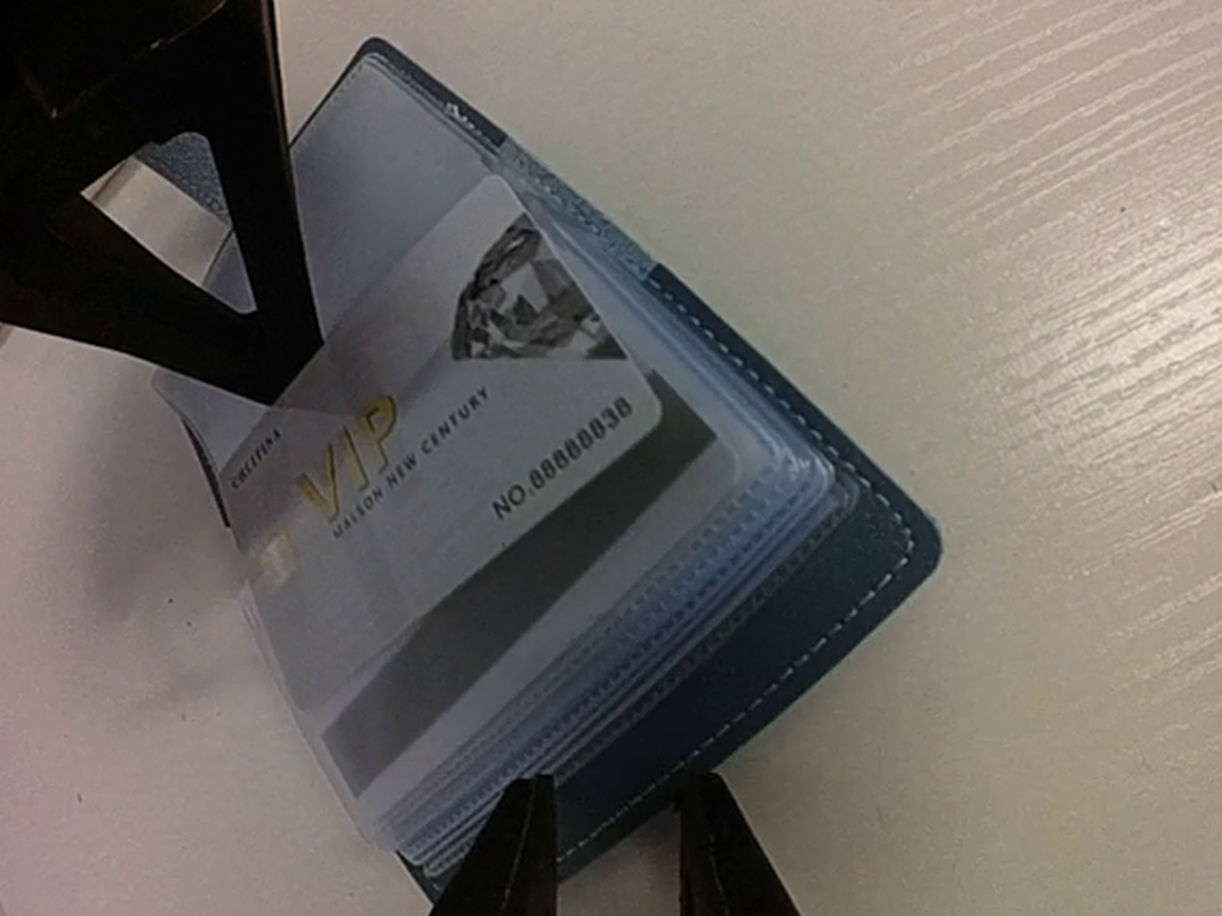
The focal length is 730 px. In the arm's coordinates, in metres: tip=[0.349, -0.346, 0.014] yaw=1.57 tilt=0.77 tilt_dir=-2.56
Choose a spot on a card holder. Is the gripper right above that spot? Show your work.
Card holder: at (666, 645)
Where the gripper would land: (629, 803)
Gap right in the image ≈ 0.009 m
Gap up in the image ≈ 0.025 m
Image right, in the arm's axes = (cos(yaw), sin(yaw)) = (cos(1.57), sin(1.57)) = (0.001, 1.000)
Image up, in the arm's axes = (-sin(yaw), cos(yaw)) = (-1.000, 0.001)
Move = gap right × image right + gap up × image up = 0.009 × (0.001, 1.000) + 0.025 × (-1.000, 0.001) = (-0.025, 0.009) m
Target = tip + move = (0.349, -0.346) + (-0.025, 0.009) = (0.324, -0.337) m
Distance to move = √((-0.025)² + 0.009²) = 0.027 m
Lined up (within 0.02 m)? 0.027 ≥ 0.02, so no
